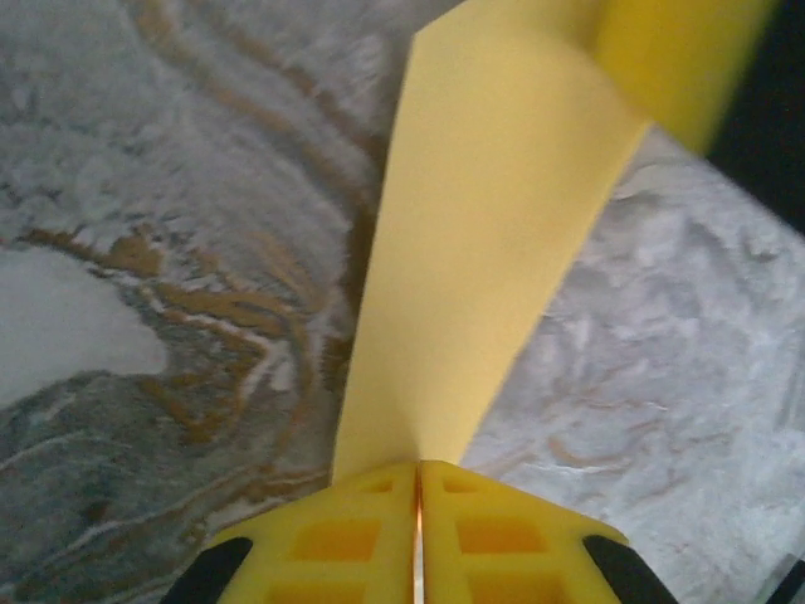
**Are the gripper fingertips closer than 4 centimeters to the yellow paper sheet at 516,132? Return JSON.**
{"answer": false}

